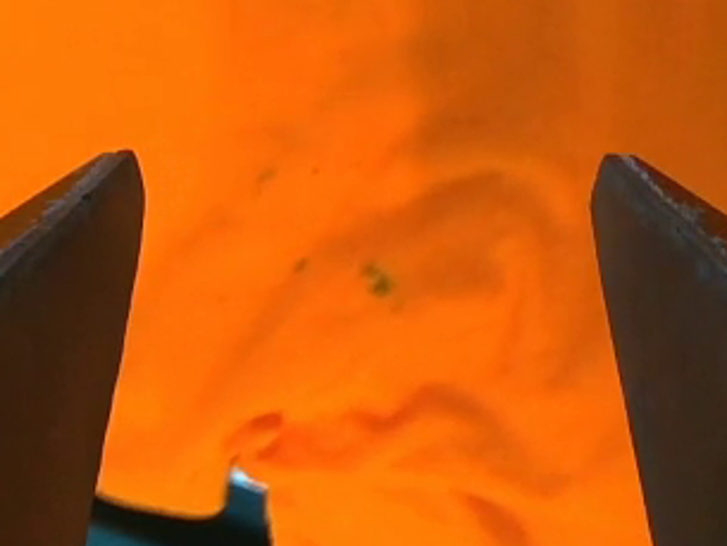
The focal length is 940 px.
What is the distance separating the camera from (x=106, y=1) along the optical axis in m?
0.268

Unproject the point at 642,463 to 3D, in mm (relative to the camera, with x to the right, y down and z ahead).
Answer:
(39, 26, 131)

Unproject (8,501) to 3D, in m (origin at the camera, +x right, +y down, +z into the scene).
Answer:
(-0.039, 0.025, 0.103)

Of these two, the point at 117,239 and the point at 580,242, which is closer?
the point at 117,239

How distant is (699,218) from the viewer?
0.115 m

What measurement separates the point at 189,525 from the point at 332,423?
67 mm

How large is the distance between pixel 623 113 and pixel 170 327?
14.7 cm

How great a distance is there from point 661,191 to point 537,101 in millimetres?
104

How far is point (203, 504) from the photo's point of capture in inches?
11.65

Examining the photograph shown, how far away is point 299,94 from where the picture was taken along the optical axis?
249 millimetres

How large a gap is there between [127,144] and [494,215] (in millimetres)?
113

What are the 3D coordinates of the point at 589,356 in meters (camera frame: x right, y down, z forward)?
(0.056, 0.020, 0.235)

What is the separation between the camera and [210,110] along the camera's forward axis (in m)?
0.261

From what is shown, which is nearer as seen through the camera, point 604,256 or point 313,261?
point 604,256

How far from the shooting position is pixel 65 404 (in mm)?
116

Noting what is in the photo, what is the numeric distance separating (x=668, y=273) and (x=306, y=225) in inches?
5.91

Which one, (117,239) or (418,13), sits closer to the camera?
(117,239)

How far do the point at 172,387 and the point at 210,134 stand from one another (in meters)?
0.080

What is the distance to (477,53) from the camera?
0.227m

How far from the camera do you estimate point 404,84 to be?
0.776 ft

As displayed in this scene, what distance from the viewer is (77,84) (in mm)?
278
